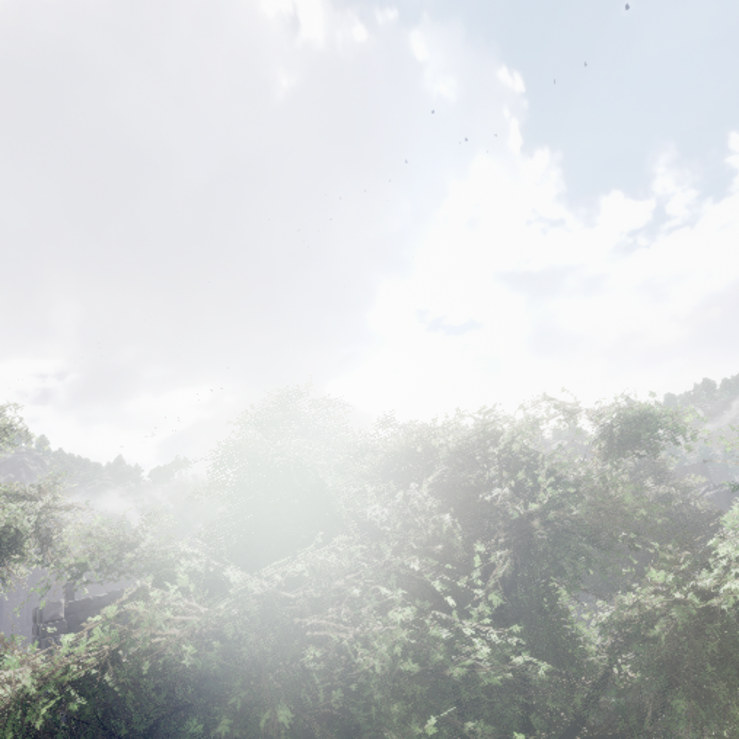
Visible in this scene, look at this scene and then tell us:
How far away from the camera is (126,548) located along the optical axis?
4.49m

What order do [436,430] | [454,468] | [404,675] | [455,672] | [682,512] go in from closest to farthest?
[455,672], [404,675], [454,468], [436,430], [682,512]

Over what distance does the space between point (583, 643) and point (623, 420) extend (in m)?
2.08

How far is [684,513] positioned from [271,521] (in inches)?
596

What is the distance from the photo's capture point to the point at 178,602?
2318 mm

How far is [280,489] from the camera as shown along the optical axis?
14.7 ft

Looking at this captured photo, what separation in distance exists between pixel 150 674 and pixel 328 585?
1039 mm

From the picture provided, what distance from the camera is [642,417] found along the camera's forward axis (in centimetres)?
388

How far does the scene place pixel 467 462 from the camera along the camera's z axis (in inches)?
224

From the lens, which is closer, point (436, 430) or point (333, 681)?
point (333, 681)

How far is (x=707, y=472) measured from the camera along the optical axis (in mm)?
61111

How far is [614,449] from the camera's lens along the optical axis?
12.5 feet

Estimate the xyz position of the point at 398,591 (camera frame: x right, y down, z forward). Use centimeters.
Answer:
(17, 129, 262)

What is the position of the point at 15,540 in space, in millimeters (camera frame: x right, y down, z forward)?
(-5772, 2831, 7344)

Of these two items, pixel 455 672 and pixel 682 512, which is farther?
pixel 682 512

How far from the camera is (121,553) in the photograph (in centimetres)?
411

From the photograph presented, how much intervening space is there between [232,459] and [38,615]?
45.2 feet

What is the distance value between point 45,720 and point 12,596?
149ft

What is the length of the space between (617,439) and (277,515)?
121 inches

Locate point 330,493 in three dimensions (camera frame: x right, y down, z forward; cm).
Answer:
(-42, 134, 485)

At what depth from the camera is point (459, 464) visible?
562 centimetres

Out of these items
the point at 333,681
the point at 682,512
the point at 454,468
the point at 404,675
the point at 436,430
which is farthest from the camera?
the point at 682,512
